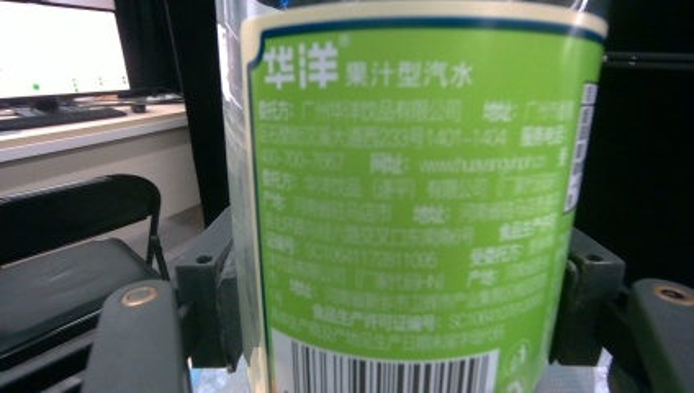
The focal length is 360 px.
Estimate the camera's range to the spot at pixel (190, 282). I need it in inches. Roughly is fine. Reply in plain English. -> 3 inches from the camera.
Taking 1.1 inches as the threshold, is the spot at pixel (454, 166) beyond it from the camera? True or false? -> true
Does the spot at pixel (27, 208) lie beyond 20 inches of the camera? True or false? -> true
